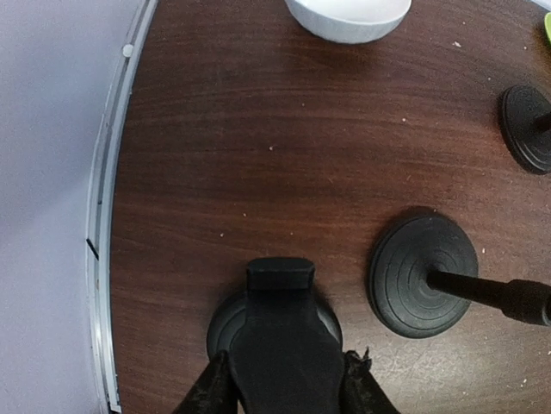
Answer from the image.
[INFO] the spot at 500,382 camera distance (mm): 230
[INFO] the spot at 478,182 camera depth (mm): 247
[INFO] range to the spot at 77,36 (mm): 216
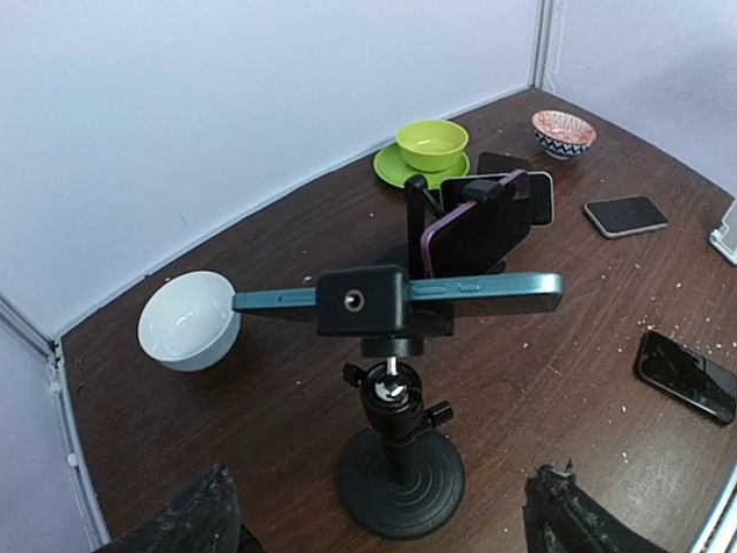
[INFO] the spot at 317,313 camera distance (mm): 144
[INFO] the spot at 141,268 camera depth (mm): 535
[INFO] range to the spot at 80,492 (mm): 353
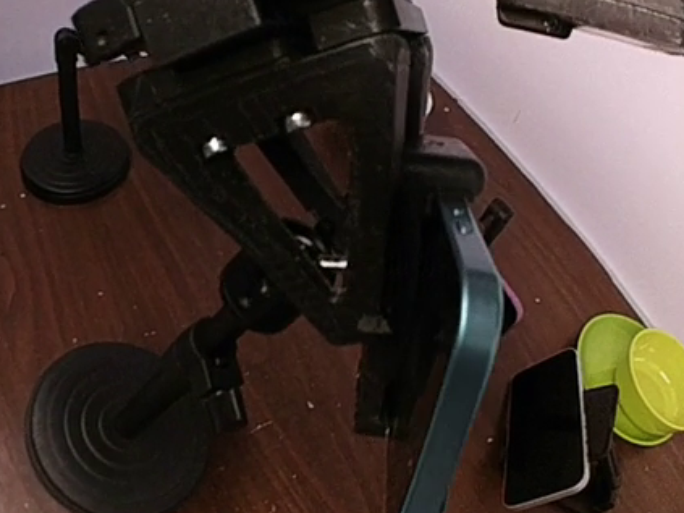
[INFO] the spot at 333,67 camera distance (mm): 105
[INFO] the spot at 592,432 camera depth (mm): 374
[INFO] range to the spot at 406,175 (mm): 131
